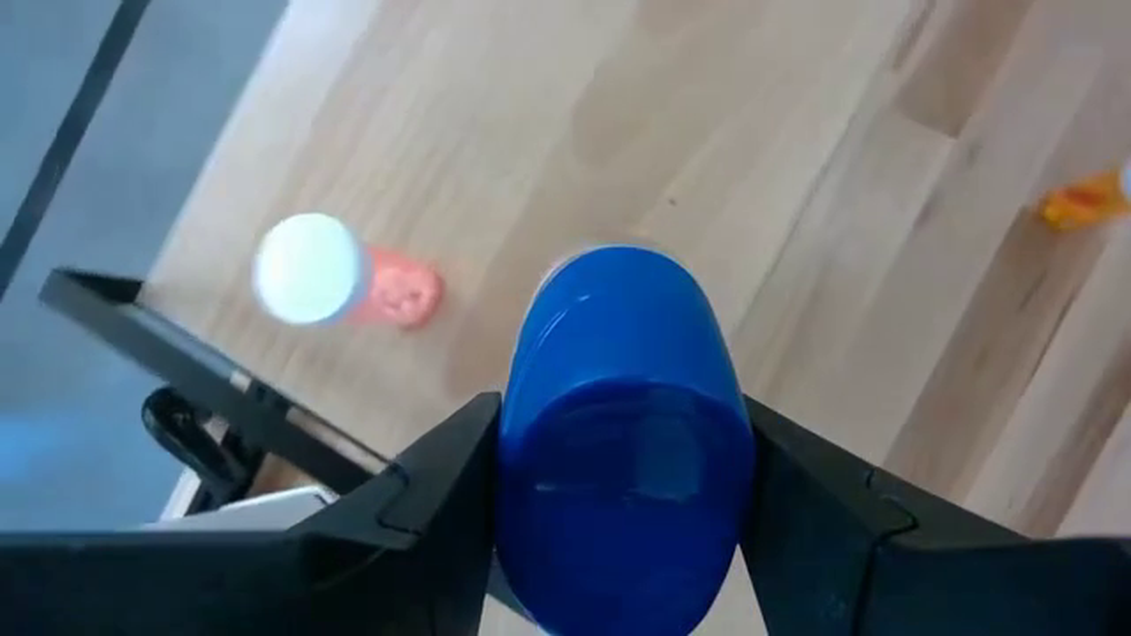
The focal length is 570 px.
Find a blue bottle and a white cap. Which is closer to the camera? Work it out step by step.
Blue bottle: pixel (626, 439), depth ≈ 8.2 cm
White cap: pixel (308, 276), depth ≈ 13.5 cm
Comparison: 8.2 < 13.5
Closer: blue bottle
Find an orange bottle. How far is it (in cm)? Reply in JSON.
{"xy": [1078, 205], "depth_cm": 28.3}
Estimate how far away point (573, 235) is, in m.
0.188
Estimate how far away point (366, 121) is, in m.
0.202
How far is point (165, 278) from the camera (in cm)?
20.9
